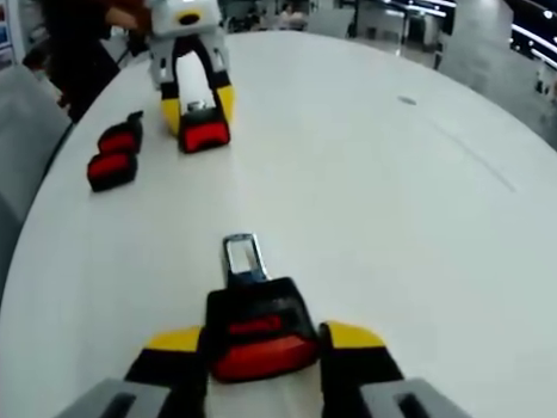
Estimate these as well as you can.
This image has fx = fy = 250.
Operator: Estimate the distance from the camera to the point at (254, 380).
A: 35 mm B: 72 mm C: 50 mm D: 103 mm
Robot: D
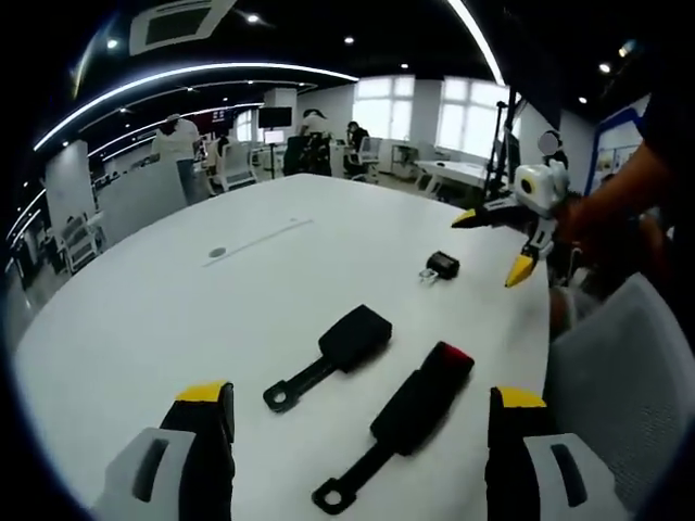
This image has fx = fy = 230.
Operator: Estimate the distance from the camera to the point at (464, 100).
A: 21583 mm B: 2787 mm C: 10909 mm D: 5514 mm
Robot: B
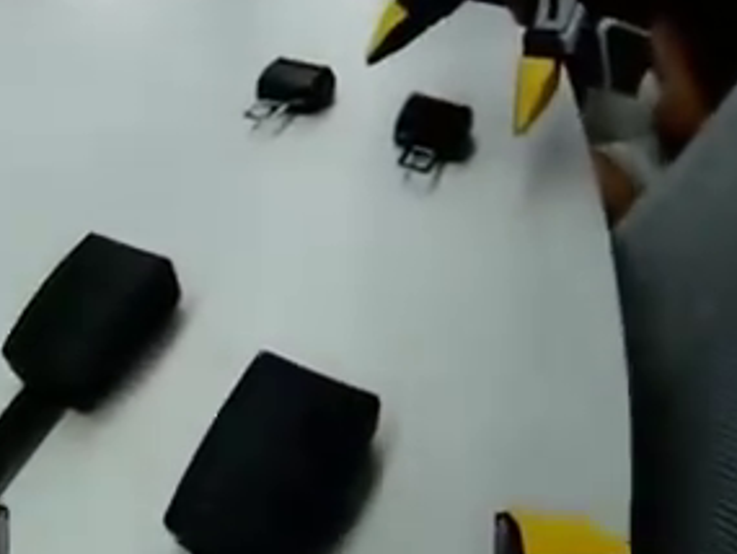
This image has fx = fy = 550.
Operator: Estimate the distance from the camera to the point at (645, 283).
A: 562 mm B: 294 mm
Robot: B
